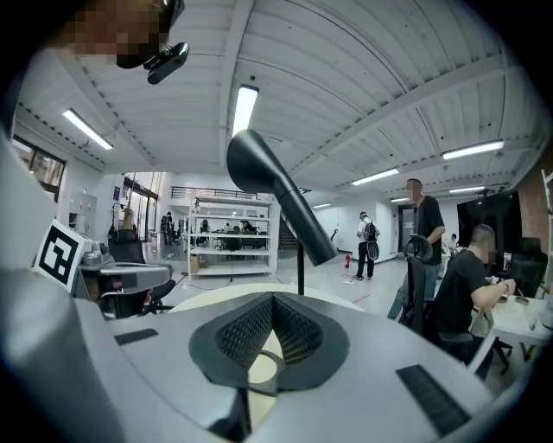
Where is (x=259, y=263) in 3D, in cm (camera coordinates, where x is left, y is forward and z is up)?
(39.0, 372.2, -106.4)

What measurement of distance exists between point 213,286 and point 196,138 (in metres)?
2.98

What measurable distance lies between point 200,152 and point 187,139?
1.713 feet

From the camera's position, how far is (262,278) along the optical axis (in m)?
3.08

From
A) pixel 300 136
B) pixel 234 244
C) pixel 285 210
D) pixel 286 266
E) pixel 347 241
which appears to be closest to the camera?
pixel 285 210

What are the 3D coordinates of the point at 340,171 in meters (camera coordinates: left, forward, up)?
(-1.950, 3.368, 1.586)

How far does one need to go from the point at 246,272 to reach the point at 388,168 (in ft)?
14.96

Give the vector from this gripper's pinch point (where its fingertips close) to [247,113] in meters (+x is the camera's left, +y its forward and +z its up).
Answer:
(0.295, 1.149, 1.390)

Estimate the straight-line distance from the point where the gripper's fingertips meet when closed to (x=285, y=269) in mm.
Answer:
3894

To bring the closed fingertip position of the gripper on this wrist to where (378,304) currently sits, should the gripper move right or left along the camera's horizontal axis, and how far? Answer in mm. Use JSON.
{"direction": "right", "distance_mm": 1843}

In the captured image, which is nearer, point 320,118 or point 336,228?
point 320,118

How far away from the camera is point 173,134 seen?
1.83 metres

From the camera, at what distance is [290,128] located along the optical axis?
6.349ft

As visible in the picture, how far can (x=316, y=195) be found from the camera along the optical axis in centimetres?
582.4

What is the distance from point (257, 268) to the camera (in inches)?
129.40

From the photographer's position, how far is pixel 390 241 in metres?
4.48

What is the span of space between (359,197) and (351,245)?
6.544ft

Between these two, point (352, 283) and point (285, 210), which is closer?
point (285, 210)

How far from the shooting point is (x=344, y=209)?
528.3cm

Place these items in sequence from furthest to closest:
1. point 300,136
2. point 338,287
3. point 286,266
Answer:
point 286,266, point 338,287, point 300,136

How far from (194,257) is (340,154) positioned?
3951 millimetres

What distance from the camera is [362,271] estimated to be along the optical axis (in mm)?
2877

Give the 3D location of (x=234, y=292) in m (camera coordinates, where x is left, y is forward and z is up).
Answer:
(0.260, 0.817, -0.447)

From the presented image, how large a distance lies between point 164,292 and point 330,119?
127.84 inches

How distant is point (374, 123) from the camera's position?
1.30 meters

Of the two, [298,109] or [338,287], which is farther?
[338,287]

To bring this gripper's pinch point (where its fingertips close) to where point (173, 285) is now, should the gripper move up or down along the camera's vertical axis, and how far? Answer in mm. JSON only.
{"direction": "down", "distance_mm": 686}
